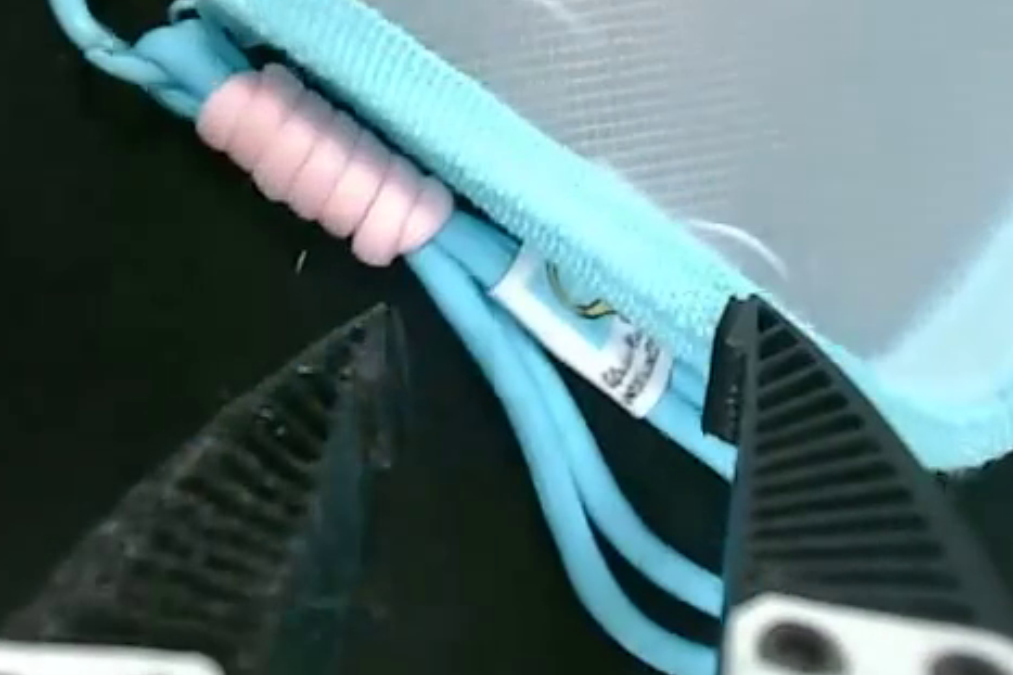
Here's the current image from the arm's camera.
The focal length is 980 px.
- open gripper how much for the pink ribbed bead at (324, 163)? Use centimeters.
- 1.5 centimeters wide.
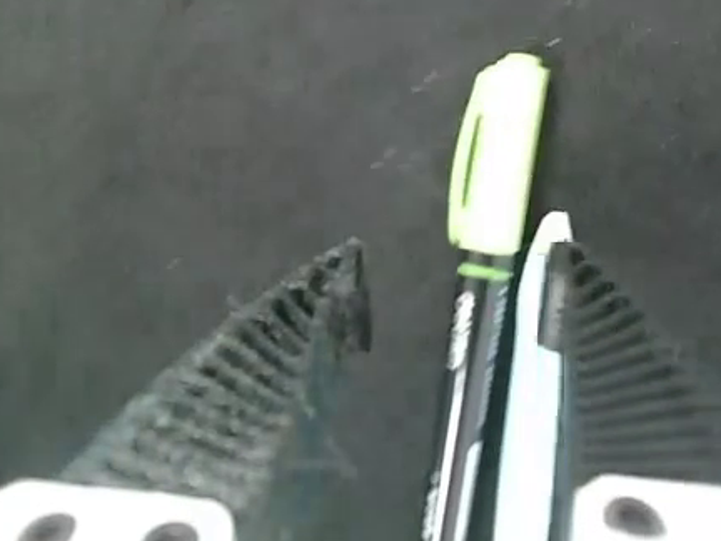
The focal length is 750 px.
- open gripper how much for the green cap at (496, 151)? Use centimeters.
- 1.7 centimeters wide.
